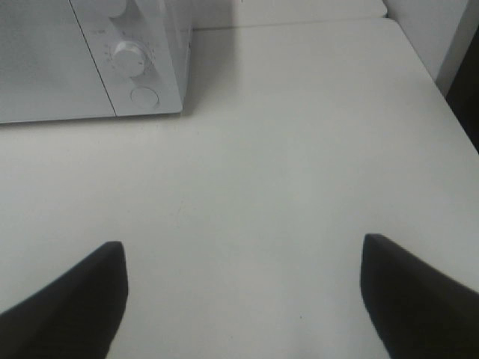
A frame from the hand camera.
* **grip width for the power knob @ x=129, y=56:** 3.9 centimeters
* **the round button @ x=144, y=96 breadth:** 3.5 centimeters
